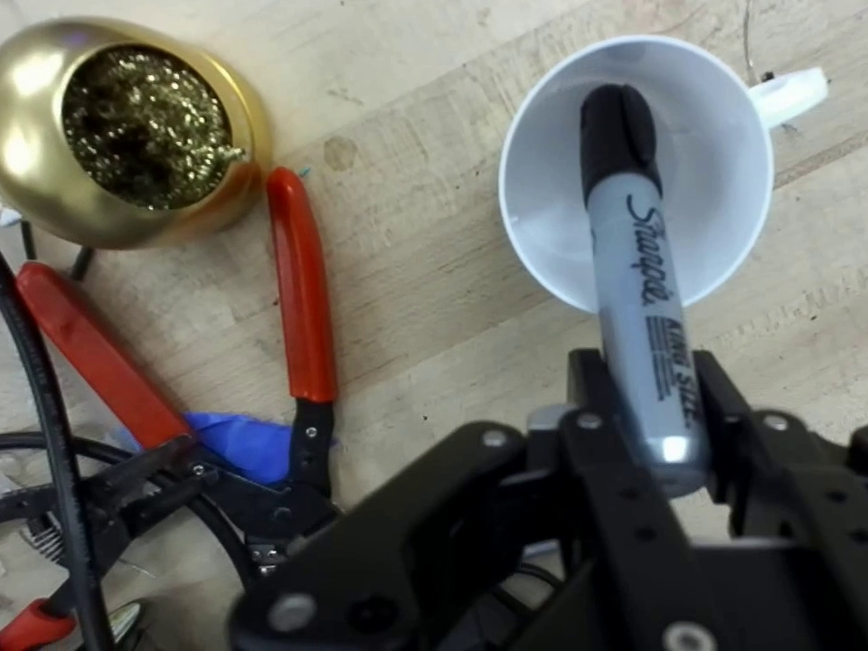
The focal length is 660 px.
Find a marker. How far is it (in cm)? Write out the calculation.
Position in the image: (643, 263)
Edges: (597, 298), (676, 284)
Size in pixels = sqrt((676 - 597)^2 + (298 - 284)^2) = 80 px
True size: about 2.0 cm
Depth = focal length * true size / size in pixels = 660 * 2.0 / 80 = 16.5 cm
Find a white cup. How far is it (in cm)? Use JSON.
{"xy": [720, 172], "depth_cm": 19.3}
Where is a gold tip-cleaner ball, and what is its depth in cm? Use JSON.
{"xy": [33, 136], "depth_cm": 17.2}
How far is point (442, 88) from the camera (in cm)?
24.1
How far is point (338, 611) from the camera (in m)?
0.081
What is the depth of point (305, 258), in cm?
24.1
